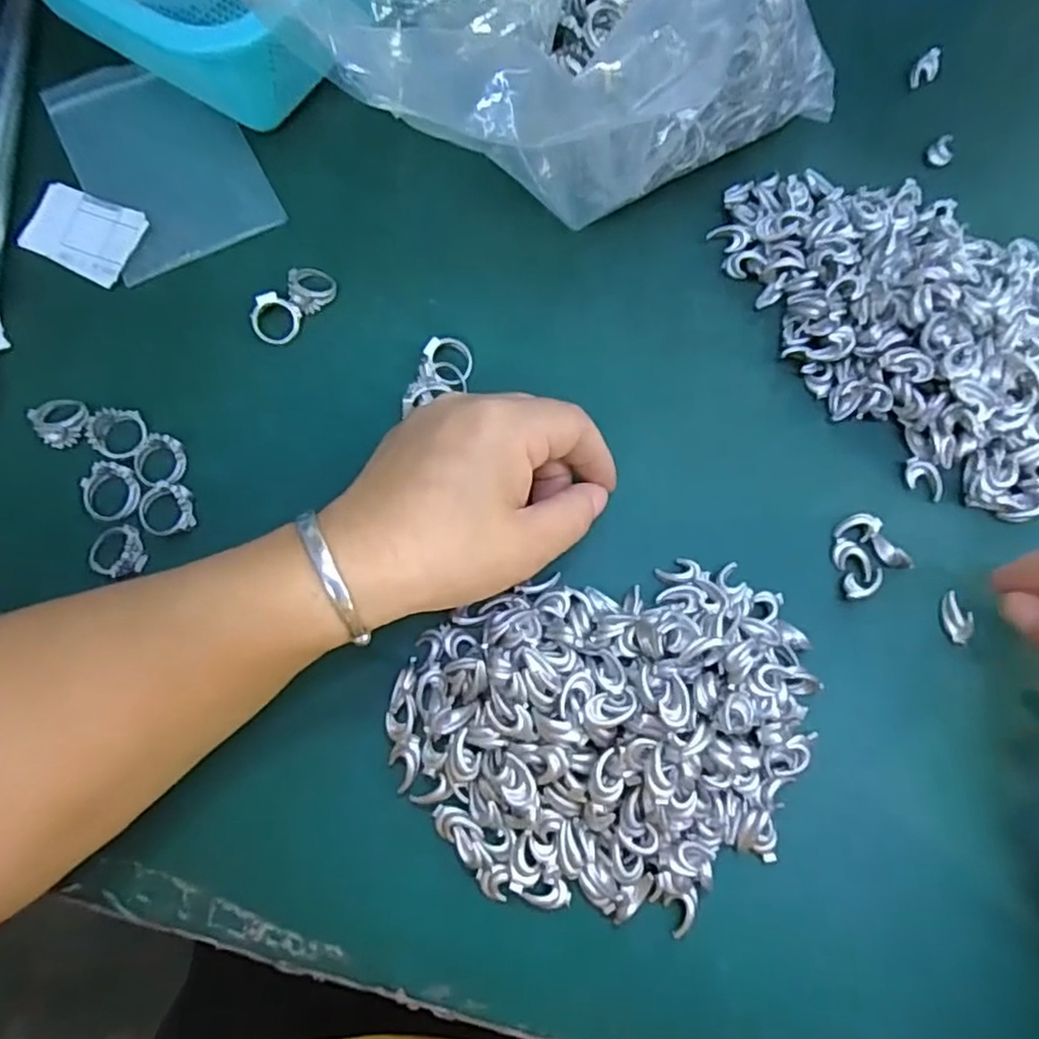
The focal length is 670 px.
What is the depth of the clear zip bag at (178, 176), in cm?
33.5
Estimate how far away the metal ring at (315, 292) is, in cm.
30.7
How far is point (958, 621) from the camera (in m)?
0.28
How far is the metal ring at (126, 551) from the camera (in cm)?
27.5
